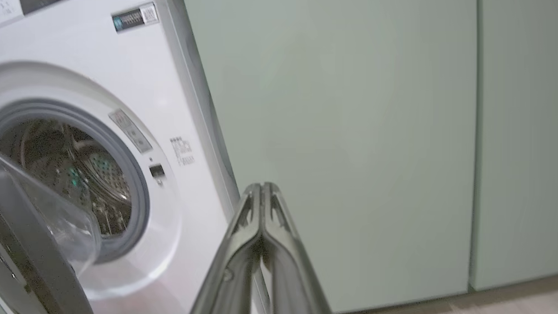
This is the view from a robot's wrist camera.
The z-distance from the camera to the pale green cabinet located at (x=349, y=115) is 0.45 meters.
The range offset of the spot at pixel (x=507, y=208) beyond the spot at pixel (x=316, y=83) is 0.08 meters.
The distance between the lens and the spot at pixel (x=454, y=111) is 0.46 meters.
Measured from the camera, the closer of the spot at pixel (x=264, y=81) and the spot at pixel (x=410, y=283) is the spot at pixel (x=264, y=81).
